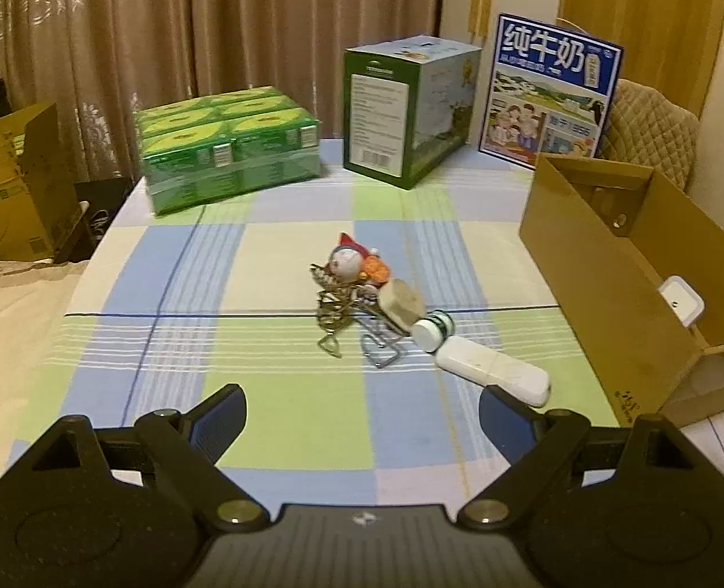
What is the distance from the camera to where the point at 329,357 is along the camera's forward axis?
398mm

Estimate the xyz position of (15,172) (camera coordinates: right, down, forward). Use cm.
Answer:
(-89.5, -30.8, 78.1)

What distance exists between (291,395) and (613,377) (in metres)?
0.305

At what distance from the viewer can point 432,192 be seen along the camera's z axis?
638 millimetres

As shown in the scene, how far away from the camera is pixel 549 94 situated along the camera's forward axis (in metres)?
0.623

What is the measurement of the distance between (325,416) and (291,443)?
3.9cm

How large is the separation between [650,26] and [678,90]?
0.193 meters

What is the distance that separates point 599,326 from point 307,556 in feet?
1.342

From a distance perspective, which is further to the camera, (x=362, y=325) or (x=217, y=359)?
(x=362, y=325)

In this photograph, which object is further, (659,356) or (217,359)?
(217,359)

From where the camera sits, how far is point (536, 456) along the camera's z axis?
0.251 ft

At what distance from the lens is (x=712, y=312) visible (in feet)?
1.314

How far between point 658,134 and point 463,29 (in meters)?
0.656

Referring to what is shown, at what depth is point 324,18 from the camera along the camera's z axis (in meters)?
1.252

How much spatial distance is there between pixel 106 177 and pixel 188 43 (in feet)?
2.266

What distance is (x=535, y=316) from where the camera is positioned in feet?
1.474

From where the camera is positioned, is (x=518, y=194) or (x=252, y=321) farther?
(x=518, y=194)

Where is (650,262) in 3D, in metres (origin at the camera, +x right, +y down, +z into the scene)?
(0.434, -0.045, 0.528)

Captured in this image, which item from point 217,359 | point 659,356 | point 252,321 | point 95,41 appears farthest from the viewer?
point 95,41

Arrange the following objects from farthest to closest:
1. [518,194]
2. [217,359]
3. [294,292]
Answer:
1. [518,194]
2. [294,292]
3. [217,359]

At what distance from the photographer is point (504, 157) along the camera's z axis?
2.437 ft

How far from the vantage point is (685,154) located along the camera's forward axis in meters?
0.747

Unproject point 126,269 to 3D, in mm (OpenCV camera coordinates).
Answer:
(-295, -29, 472)
